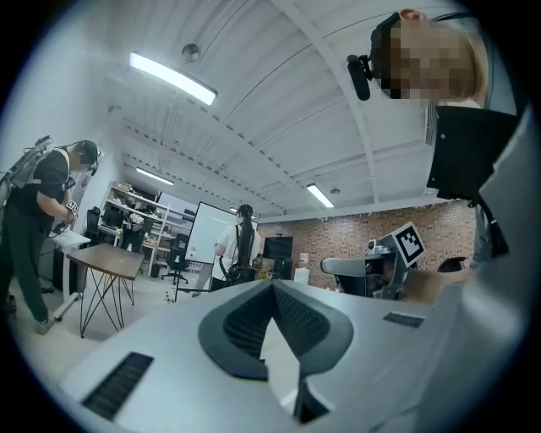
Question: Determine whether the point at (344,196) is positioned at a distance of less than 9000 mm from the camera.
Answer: Yes.

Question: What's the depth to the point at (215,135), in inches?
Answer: 91.3 in.

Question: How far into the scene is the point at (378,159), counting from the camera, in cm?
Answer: 215.8 cm.

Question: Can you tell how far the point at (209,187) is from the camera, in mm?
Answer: 4808 mm.

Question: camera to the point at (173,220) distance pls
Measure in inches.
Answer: 208.2 in.

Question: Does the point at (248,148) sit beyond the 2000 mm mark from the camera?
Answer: Yes.

